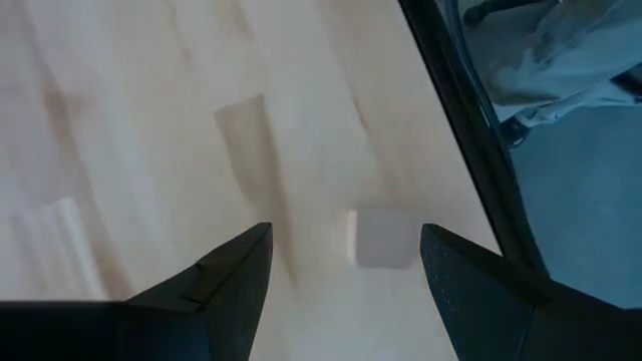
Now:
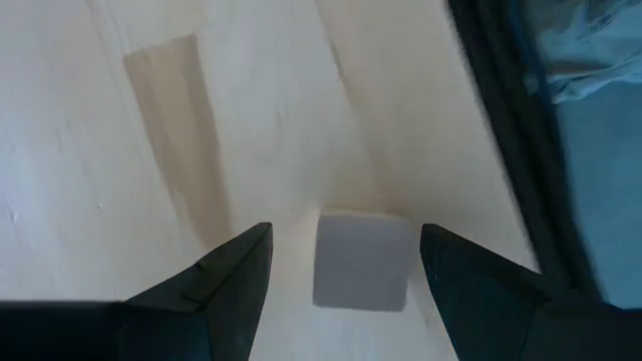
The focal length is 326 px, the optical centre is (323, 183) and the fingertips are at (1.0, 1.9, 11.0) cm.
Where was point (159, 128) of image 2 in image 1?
[240, 161]
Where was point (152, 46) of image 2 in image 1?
[234, 104]
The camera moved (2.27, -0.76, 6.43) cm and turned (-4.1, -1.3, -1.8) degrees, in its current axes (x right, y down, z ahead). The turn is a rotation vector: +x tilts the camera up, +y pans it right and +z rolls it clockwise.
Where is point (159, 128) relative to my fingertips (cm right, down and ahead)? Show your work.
Same point in image 1: (240, 161)
Lens distortion: small
Corrected for the turn = (240, 161) rotated by (4.1, 1.3, 1.8) degrees = (248, 135)
Shift in x = 248 - 159 = 89 px
Pixels from centre = 248 - 323 = -75 px
Depth = (focal length * move right - pixels from centre * move ahead) / shift = (326 * 2.27 - (-75) * 6.43) / 89 = (740.02 - (-482.25)) / 89 = 1222.27 / 89 = 13.7 cm
Right of the camera = (x - centre x) * depth / focal length = (159 - 323) * 13.7 / 326 = -6.9 cm
Down from the camera = (y - centre y) * depth / focal length = (128 - 183) * 13.7 / 326 = -2.3 cm
Offset = (right, down, depth) - fingertips = (-6.9, -2.3, 13.7) - (1.0, 1.9, 11.0) = (-7.9, -4.2, 2.7) cm
Would closing now pinch that exact spot? no
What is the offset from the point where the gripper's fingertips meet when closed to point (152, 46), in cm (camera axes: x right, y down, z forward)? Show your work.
Same point in image 1: (234, 104)
Lens distortion: small
Corrected for the turn = (234, 104) rotated by (4.1, 1.3, 1.8) degrees = (243, 77)
Shift in x = 243 - 152 = 91 px
Pixels from centre = 243 - 323 = -80 px
Depth = (focal length * move right - pixels from centre * move ahead) / shift = (326 * 2.27 - (-80) * 6.43) / 91 = (740.02 - (-514.4)) / 91 = 1254.42 / 91 = 13.8 cm
Right of the camera = (x - centre x) * depth / focal length = (152 - 323) * 13.8 / 326 = -7.2 cm
Down from the camera = (y - centre y) * depth / focal length = (46 - 183) * 13.8 / 326 = -5.8 cm
Offset = (right, down, depth) - fingertips = (-7.2, -5.8, 13.8) - (1.0, 1.9, 11.0) = (-8.2, -7.7, 2.8) cm
Would closing now pinch that exact spot? no
